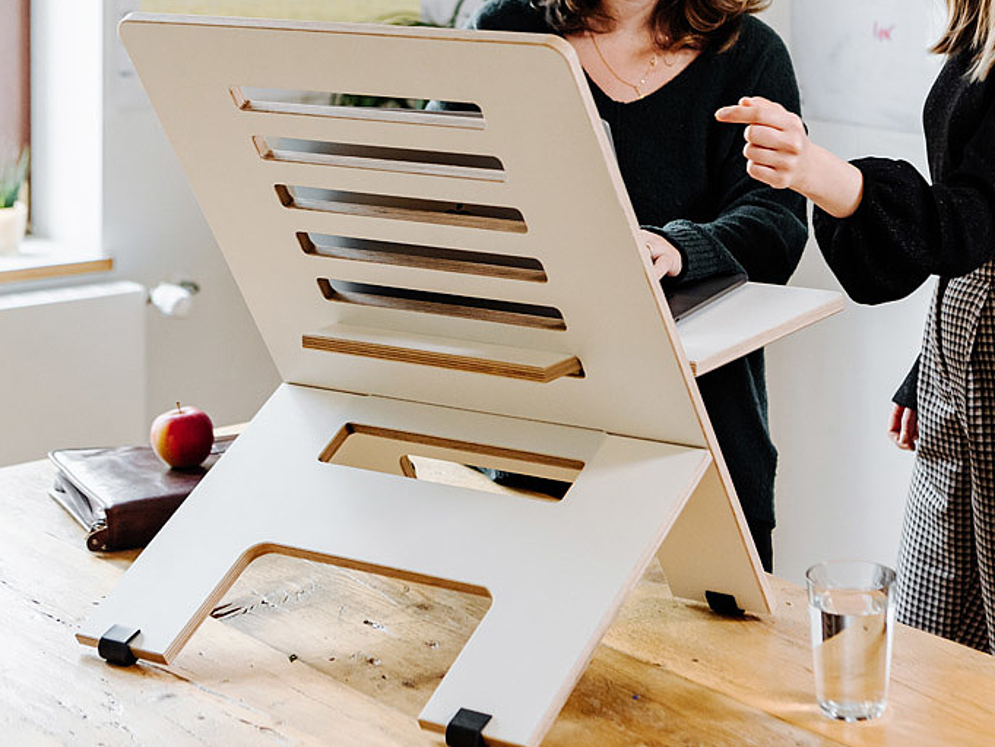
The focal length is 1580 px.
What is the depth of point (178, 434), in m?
1.55
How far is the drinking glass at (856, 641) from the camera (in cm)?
116.4
